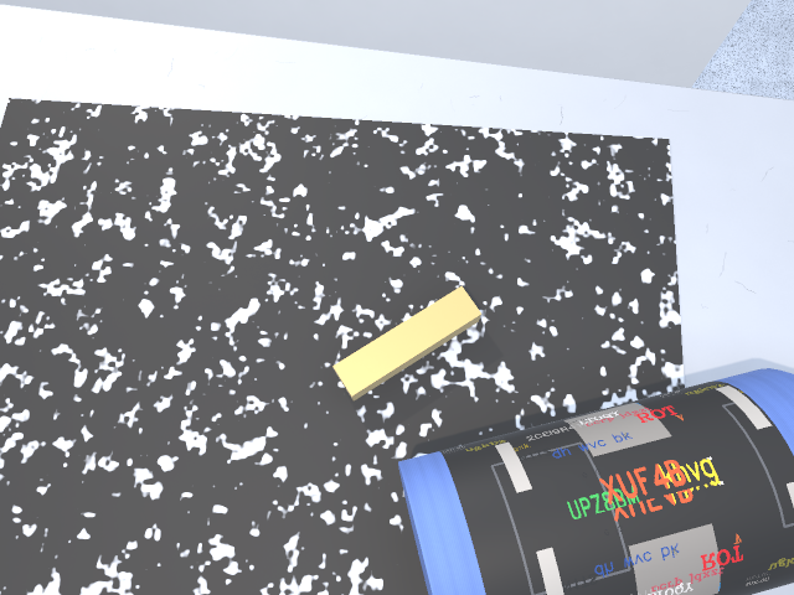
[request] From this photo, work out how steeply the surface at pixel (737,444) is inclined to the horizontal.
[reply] 21°.
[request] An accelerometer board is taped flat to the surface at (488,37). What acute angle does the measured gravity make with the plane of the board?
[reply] 0°.
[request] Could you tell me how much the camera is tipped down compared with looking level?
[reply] 72°.
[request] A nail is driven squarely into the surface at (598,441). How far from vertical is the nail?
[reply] 42°.
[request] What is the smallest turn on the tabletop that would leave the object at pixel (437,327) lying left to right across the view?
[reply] 33°.
